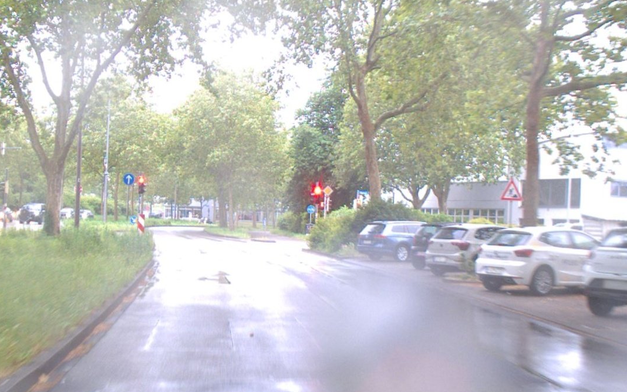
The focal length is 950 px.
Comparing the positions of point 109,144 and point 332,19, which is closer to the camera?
point 332,19

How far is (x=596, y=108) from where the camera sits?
28.6 m

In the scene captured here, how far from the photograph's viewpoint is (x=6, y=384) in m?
7.13

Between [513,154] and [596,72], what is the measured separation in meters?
46.4

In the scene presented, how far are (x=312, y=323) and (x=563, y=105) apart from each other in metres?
17.5

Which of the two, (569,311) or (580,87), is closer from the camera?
(569,311)

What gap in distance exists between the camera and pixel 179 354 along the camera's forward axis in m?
9.88

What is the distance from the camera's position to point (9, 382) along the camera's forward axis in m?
7.32

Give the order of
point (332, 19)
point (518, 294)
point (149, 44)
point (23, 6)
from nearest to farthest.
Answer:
point (518, 294) → point (23, 6) → point (332, 19) → point (149, 44)

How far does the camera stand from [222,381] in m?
8.16

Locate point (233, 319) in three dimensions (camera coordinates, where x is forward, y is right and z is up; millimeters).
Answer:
(13651, -1157, -1700)

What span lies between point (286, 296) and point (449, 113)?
27.6 meters

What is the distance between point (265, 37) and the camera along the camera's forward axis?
42094mm

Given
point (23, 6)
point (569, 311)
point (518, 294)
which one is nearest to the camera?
point (569, 311)

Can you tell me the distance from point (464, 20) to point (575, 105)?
17.9 feet

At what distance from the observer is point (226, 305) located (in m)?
15.4

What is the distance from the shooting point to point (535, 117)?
2490 cm

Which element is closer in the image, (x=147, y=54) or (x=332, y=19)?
(x=332, y=19)

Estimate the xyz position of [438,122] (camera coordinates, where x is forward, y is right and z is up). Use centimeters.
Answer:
(4130, 542, 303)

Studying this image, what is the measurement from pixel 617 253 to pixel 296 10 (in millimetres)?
21478

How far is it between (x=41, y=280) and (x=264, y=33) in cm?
2804

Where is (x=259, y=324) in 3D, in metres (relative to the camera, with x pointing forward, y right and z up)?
(12.76, -0.74, -1.65)

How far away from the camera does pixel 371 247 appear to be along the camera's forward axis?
1392 inches
